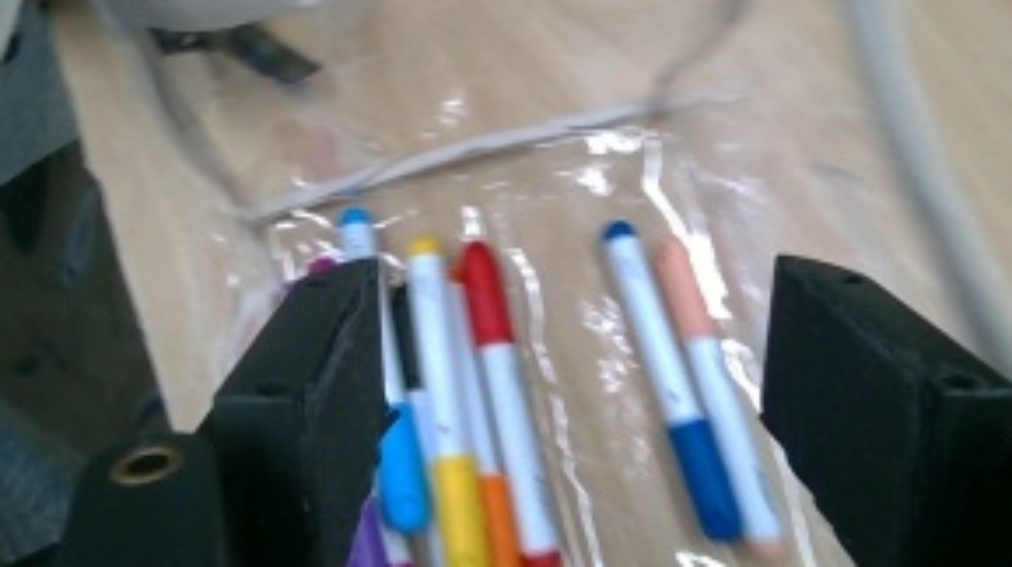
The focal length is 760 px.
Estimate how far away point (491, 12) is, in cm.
38.2
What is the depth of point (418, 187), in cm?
34.6
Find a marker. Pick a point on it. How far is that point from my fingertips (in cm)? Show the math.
Where the fingertips would meet: at (570, 303), depth: about 11.2 cm
Marker: at (688, 428), depth: about 29.9 cm
Forward = object depth - fingertip depth = 29.9 - 11.2 = 18.7 cm
Right of the fingertips: about 6.1 cm
Down from the fingertips: about 6.0 cm
Total distance = sqrt(forward^2 + right^2 + down^2) = sqrt(18.7^2 + 6.1^2 + 6.0^2) = 20.6 cm
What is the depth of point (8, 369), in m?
0.375
